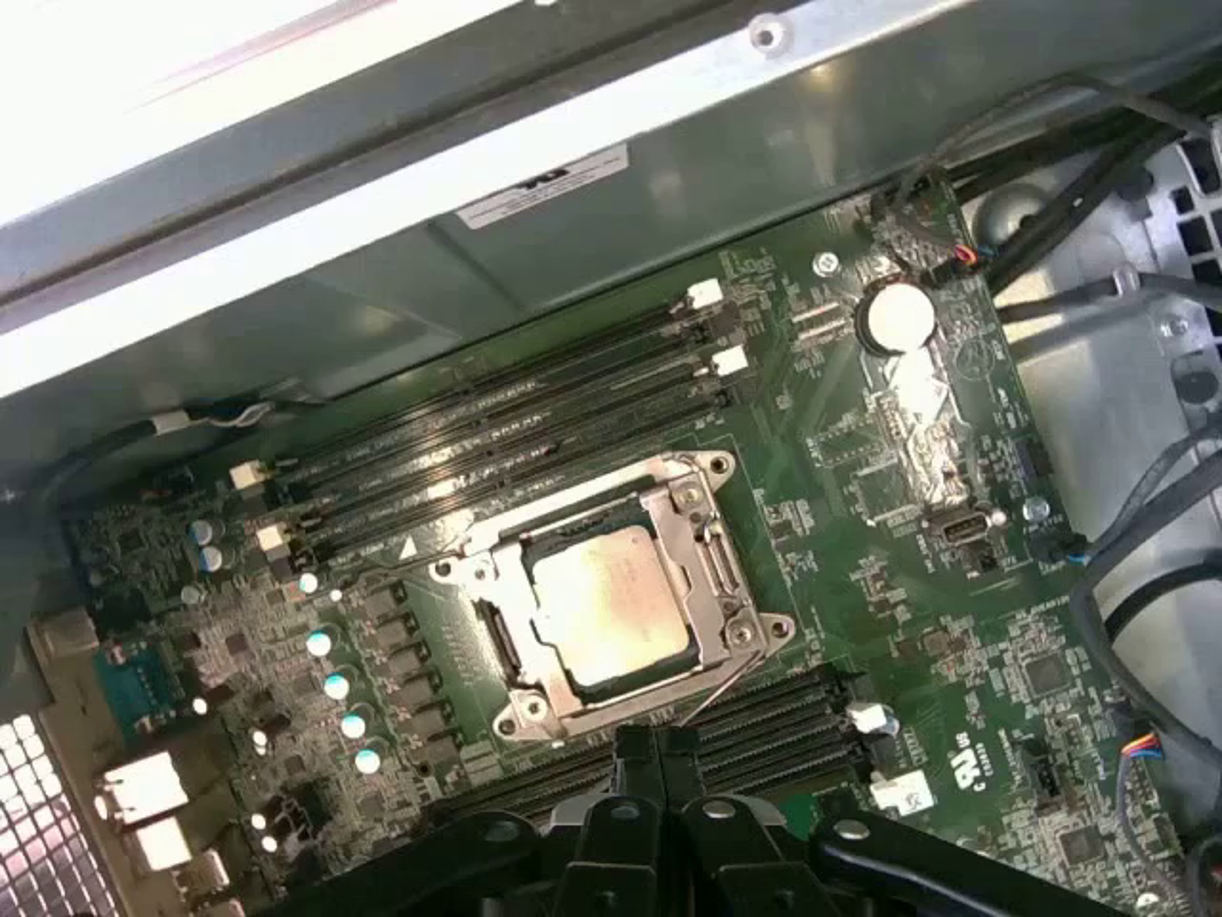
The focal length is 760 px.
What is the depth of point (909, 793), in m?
0.24
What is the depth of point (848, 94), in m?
0.14
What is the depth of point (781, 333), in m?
0.23
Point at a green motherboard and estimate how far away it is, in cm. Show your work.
Position in the image: (867, 472)
Edges: (233, 798), (1044, 545)
Size in pixels = sqrt((1044 - 233)**2 + (798 - 545)**2) = 850 px
Actual size ~ 27.8 cm
Distance from the camera = focal length * actual size / size in pixels = 760 * 27.8 / 850 = 24.9 cm
